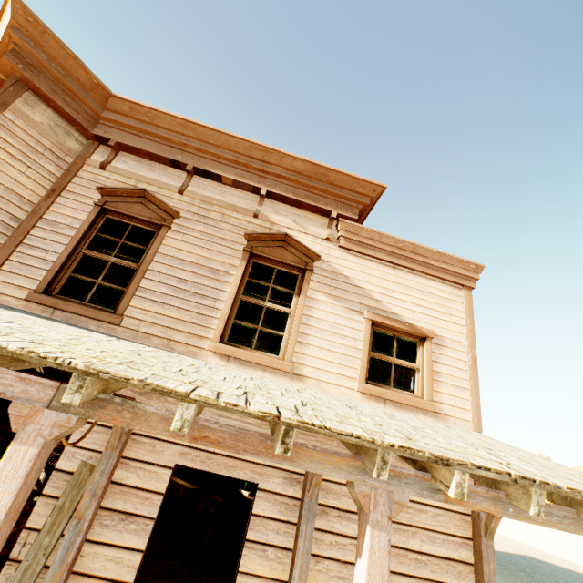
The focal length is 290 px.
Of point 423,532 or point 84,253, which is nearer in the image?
point 423,532

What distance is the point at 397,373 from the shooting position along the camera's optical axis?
7066 millimetres

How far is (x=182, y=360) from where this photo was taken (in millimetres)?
3518

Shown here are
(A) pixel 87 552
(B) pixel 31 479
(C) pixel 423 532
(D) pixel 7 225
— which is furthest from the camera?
(D) pixel 7 225

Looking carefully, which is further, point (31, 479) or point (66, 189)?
point (66, 189)

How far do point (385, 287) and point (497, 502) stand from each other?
3510mm

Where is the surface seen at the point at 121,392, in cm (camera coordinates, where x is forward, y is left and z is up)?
(381, 222, -132)

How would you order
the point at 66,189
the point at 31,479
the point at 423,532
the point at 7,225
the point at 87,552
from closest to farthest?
the point at 31,479
the point at 87,552
the point at 423,532
the point at 7,225
the point at 66,189

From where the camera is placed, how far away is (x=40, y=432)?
191 cm

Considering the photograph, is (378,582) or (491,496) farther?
(491,496)

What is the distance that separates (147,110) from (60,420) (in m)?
5.41

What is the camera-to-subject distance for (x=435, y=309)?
537 centimetres

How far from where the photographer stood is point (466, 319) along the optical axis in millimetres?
5387

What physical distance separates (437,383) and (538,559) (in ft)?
89.7

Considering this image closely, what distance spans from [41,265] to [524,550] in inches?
1374

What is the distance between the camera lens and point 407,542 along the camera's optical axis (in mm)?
3756

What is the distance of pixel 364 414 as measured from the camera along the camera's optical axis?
121 inches

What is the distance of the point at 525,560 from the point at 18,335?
95.5ft

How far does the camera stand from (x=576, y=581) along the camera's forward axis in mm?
16359

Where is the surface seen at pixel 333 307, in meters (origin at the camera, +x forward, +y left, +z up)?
(4.96, -0.72, -0.27)

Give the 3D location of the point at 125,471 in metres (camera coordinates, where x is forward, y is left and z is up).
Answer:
(3.48, 1.98, -2.15)

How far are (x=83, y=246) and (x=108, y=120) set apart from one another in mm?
2488

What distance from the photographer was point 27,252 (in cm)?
431
